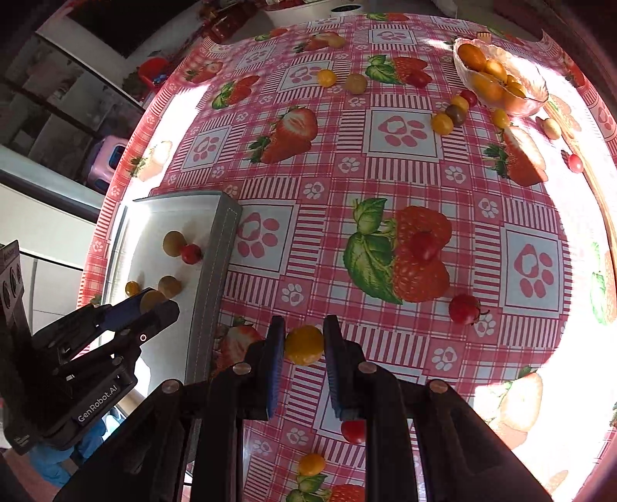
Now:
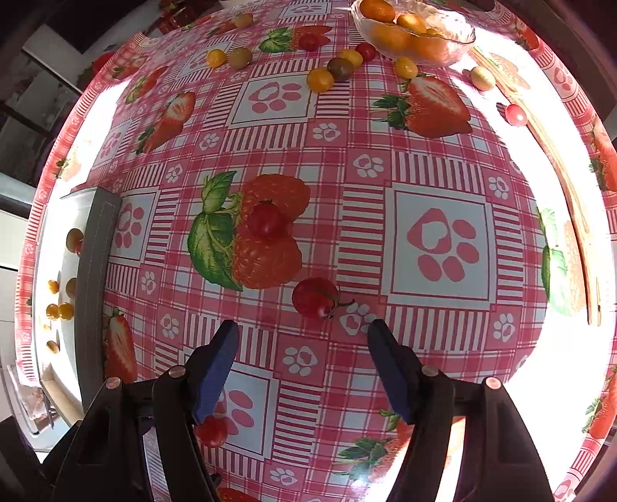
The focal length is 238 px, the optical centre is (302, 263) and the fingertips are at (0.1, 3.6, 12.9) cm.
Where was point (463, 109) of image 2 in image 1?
[541, 158]
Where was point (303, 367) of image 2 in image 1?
[446, 364]
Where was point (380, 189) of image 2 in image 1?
[497, 228]
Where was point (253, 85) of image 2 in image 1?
[377, 114]
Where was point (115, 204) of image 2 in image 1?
[237, 211]
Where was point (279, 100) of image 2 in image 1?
[409, 137]
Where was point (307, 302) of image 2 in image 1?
[460, 313]
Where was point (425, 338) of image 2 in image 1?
[522, 338]
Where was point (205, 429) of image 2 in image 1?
[352, 427]
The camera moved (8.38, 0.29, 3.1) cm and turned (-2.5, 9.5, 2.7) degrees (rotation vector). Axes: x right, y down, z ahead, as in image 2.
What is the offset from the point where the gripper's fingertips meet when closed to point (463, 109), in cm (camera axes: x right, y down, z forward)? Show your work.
Same point in image 1: (541, 158)
Lens distortion: too large to triangulate
Depth by eye ~ 13.2 cm
Right of the camera ~ 13.4 cm
Down from the camera ~ -12.9 cm
Offset = (right, down, depth) - fingertips = (13.4, -12.9, 13.2) - (0.1, 3.6, 12.9) = (13.3, -16.5, 0.3) cm
Is that point where the fingertips would close? no
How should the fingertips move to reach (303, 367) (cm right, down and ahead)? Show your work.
Same point in image 1: (446, 364)
Lens distortion: too large to triangulate
Depth by eye ~ 12.8 cm
Right of the camera ~ 0.0 cm
Down from the camera ~ 6.0 cm
Offset = (right, down, depth) - fingertips = (0.0, 6.0, 12.8) - (0.1, 3.6, 12.9) = (-0.1, 2.4, -0.1) cm
Is that point where the fingertips would close? no
